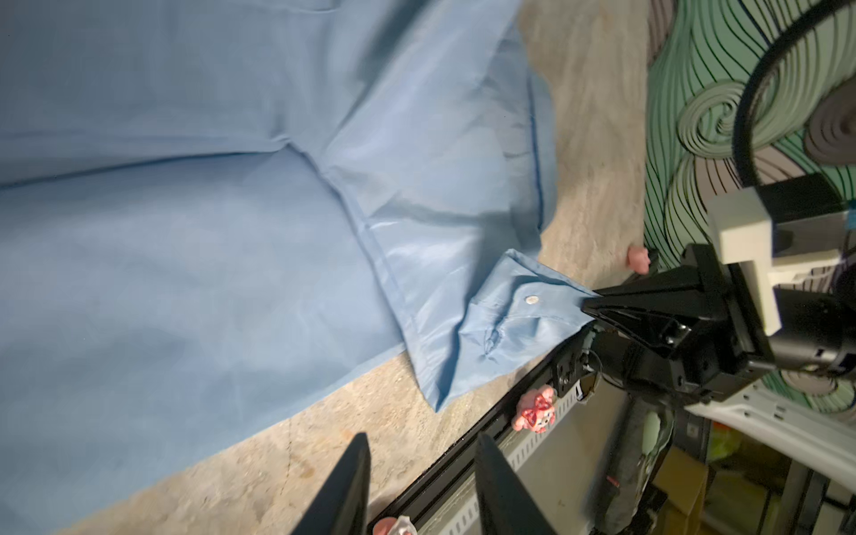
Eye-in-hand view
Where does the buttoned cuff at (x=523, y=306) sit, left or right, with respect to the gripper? Right
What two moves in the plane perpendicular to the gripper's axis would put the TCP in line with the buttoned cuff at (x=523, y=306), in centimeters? Right by 9.9cm; down by 6.5cm
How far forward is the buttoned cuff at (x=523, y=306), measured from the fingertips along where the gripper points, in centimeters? 17.9cm
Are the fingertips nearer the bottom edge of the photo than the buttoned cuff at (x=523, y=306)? Yes
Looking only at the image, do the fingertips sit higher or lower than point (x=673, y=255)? Lower
